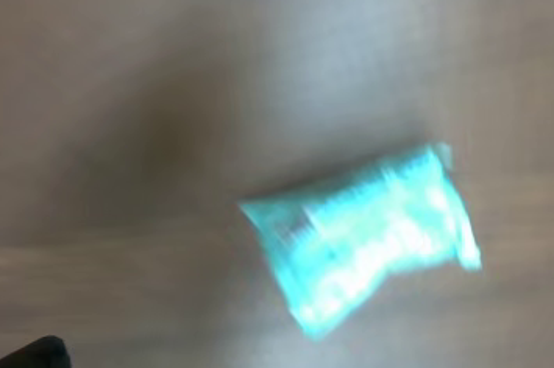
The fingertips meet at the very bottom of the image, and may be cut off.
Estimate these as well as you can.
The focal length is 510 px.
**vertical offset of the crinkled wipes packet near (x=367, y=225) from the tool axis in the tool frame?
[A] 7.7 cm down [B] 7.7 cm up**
A

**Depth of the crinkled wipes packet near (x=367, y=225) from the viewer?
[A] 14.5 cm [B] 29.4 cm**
B

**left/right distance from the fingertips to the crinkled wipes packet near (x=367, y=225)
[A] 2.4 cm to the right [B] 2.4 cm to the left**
A

